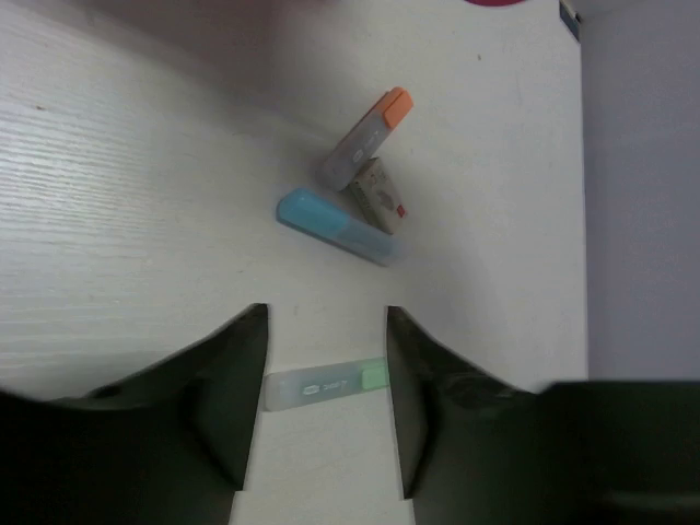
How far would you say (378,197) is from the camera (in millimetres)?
322

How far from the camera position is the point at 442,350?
0.327 ft

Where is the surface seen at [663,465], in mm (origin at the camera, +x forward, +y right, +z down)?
(30, 23, 14)

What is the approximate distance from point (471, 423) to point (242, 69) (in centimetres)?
26.2

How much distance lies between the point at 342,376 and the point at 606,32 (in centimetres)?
84.5

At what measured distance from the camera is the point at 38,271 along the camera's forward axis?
0.605 ft

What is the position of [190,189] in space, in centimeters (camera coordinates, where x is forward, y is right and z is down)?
(23.4, -8.3, -4.2)

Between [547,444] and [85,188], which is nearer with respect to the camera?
[547,444]

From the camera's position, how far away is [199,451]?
0.080 metres

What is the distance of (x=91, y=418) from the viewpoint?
1.81 inches

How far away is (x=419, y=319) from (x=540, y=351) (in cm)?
29.7

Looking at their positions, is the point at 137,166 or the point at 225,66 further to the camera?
the point at 225,66

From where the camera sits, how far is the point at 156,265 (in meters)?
0.221

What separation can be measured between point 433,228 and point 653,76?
0.617 m

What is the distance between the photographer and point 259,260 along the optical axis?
0.265 m

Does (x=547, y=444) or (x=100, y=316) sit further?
(x=100, y=316)

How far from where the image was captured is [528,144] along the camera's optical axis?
22.73 inches

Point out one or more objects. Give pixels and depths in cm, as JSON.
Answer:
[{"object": "green pen", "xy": [326, 382], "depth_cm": 28.7}]
